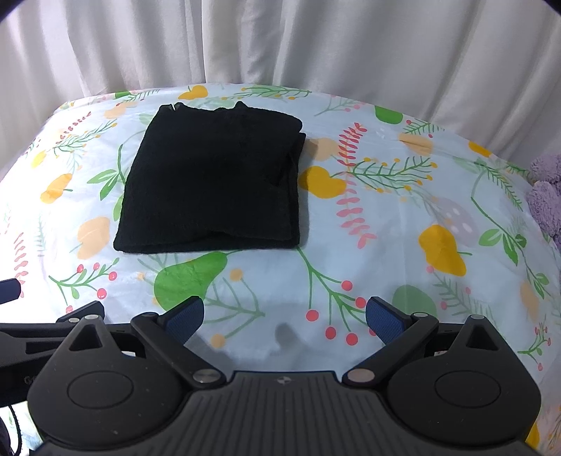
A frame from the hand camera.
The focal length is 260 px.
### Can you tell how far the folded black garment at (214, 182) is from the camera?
Approx. 11.2 in.

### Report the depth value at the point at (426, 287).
Approx. 10.8 in.

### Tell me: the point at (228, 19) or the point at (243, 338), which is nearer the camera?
The point at (243, 338).

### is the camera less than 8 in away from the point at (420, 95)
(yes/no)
No.

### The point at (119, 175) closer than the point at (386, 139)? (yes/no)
Yes.

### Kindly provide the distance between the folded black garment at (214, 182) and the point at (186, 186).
Approx. 1.3 in.

